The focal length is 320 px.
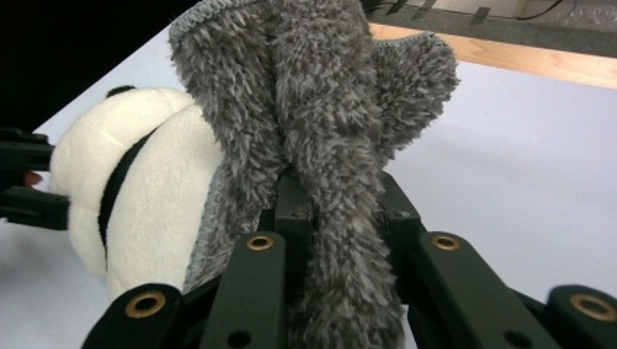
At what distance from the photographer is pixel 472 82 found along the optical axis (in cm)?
29.7

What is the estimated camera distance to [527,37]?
3.926 ft

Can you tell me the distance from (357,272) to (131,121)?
169 mm

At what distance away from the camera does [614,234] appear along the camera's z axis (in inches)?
7.82

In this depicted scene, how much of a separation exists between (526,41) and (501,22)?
0.492 feet

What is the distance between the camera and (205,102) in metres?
0.095

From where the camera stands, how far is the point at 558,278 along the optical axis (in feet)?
0.631

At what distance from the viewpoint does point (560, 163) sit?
0.762 feet

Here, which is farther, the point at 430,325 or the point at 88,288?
the point at 88,288

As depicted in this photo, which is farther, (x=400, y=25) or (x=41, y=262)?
(x=400, y=25)

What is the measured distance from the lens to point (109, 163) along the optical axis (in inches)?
6.96

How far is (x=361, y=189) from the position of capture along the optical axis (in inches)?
3.16

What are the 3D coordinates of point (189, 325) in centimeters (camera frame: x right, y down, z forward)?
(-2.3, 3.0, 6.2)

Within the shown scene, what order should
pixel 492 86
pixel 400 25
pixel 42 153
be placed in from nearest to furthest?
pixel 42 153 → pixel 492 86 → pixel 400 25

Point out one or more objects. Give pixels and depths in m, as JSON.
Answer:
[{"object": "grey fuzzy sock", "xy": [320, 109], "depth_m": 0.087}]

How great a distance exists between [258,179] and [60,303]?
0.915ft

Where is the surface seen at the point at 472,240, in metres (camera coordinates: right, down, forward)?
(0.113, 0.046, 0.216)

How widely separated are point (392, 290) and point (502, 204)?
194 millimetres
